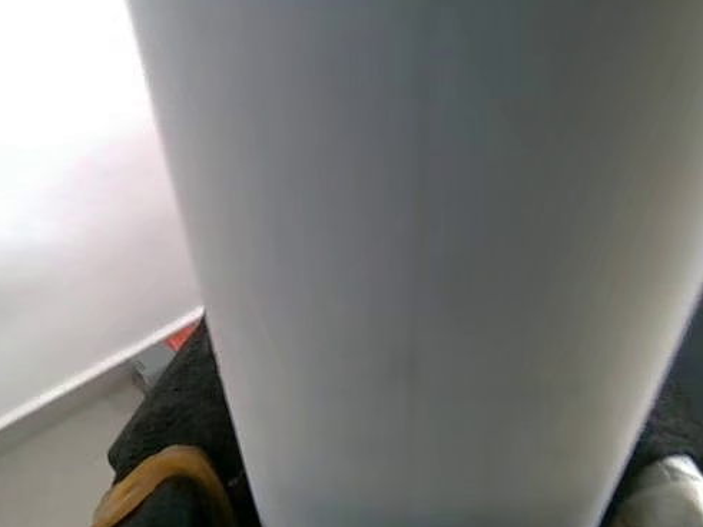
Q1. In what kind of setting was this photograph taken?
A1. Indoors, in a room

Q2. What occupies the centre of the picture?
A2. It is a smooth, pale grey object with sides that narrow towards the bottom.

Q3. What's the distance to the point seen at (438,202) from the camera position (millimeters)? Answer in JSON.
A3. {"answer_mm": 47}

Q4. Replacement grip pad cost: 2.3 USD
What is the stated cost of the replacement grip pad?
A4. The replacement grip pad costs 2.3 USD.

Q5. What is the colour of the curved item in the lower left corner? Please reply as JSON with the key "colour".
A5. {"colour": "orange-brown"}

